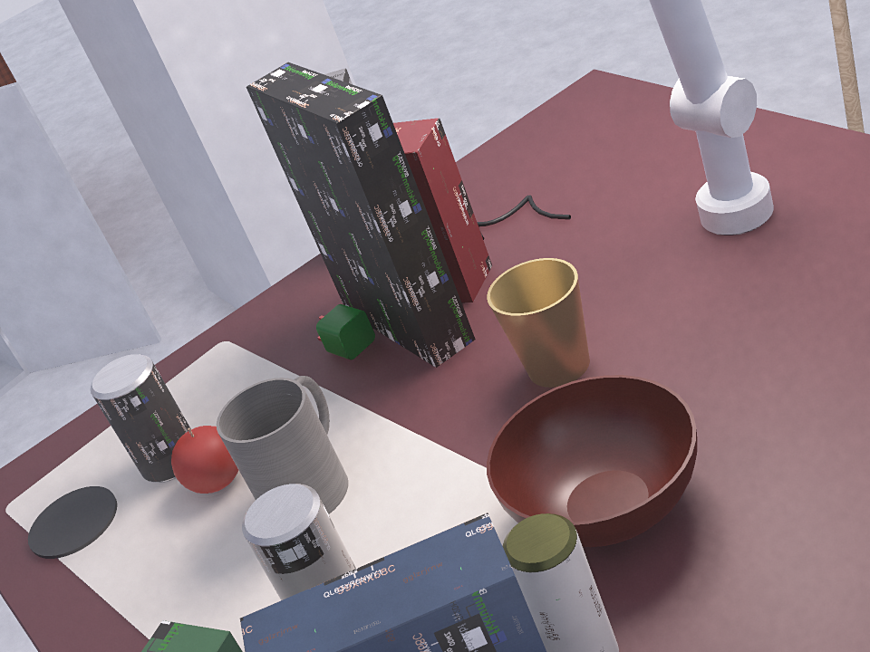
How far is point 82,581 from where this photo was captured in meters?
1.20

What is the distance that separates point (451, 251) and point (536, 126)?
0.38 m

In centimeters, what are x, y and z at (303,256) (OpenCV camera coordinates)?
(-26.1, -13.7, 249.8)

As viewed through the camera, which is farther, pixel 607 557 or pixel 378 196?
pixel 378 196

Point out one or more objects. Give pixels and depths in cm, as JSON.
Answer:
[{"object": "mug", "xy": [286, 445], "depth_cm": 110.9}, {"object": "charger", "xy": [345, 331], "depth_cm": 133.2}]

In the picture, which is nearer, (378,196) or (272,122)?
(378,196)

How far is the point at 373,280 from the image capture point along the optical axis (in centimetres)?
129.0

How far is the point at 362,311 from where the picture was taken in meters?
1.34

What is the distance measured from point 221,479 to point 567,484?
0.34 meters

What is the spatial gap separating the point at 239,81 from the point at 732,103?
1271mm

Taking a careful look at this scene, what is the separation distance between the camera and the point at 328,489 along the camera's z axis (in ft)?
3.78

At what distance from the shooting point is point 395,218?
120.0 cm

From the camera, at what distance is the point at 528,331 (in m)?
1.16

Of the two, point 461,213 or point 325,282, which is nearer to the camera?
point 461,213

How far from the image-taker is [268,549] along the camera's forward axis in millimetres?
974

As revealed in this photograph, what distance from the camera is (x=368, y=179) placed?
1168 mm

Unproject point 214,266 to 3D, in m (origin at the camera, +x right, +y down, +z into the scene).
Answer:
(-0.479, -0.129, 2.742)

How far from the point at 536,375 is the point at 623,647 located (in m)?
0.33
